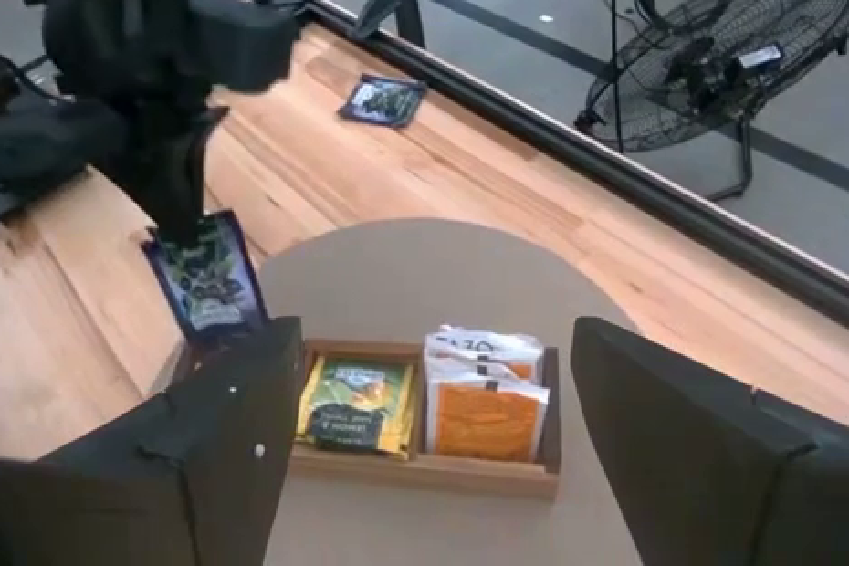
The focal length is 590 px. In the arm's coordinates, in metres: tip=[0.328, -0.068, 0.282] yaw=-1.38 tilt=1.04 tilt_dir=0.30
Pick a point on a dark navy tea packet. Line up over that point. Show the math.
Dark navy tea packet: at (205, 282)
Going straight down, the gripper lands: below the picture
Offset right in the picture ≈ -0.149 m
Offset up in the picture ≈ 0.140 m
Picture right, in the arm's axes = (cos(yaw), sin(yaw)) = (cos(-1.38), sin(-1.38)) = (0.190, -0.982)
Picture up, in the arm's axes = (-sin(yaw), cos(yaw)) = (0.982, 0.190)
Move = offset right × picture right + offset up × picture up = -0.149 × (0.190, -0.982) + 0.140 × (0.982, 0.190) = (0.109, 0.173) m
Goal = tip + move = (0.328, -0.068) + (0.109, 0.173) = (0.437, 0.105) m
Length of the move = √(0.109² + 0.173²) = 0.204 m
Lined up already (within 0.02 m)? 0.204 ≥ 0.02, so no
